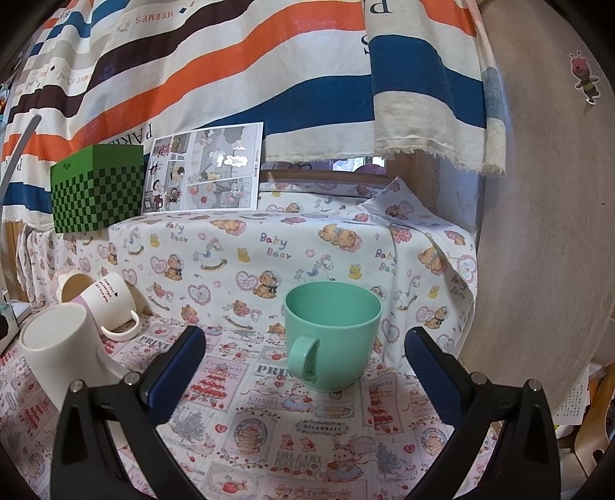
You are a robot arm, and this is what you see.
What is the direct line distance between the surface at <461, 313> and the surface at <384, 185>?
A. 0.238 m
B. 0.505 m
A

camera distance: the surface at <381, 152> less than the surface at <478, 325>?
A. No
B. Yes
B

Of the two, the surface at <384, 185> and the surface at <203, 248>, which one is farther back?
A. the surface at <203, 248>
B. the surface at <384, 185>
B

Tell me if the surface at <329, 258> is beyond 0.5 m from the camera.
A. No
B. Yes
A

